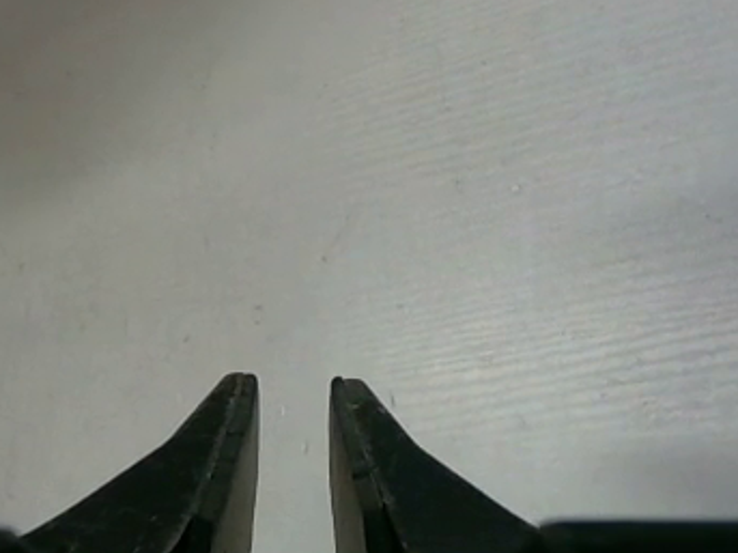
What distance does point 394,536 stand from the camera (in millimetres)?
77

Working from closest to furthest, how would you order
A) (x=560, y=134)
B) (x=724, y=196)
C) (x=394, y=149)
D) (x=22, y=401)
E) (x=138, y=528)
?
(x=138, y=528) → (x=724, y=196) → (x=560, y=134) → (x=394, y=149) → (x=22, y=401)

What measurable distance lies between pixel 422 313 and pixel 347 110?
8.3 centimetres

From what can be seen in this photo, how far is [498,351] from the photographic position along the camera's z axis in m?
0.28

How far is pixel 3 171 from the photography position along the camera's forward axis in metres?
0.42

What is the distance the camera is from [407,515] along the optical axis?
8.3 centimetres

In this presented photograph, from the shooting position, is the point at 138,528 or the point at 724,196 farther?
the point at 724,196

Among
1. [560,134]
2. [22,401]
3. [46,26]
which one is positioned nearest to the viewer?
[560,134]

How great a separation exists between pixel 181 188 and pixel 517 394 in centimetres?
16.8

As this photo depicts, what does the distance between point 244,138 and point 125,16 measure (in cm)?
10.2

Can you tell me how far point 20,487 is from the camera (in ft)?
1.24

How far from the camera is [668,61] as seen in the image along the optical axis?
26.1cm

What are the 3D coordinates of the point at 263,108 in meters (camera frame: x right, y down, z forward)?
(-0.043, -0.067, 0.337)

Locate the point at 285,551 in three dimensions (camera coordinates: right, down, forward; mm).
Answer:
(-31, 99, 303)

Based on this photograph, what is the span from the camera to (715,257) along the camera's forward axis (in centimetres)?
24.7

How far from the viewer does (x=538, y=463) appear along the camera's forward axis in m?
0.26

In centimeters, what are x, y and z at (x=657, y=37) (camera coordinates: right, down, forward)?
(8.7, -7.2, 26.4)

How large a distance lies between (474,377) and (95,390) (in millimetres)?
176

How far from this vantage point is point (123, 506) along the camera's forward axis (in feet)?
0.28

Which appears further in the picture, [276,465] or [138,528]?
[276,465]

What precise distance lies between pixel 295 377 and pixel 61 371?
0.425 feet

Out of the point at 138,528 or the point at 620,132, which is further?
the point at 620,132

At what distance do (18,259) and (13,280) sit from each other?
0.035 feet
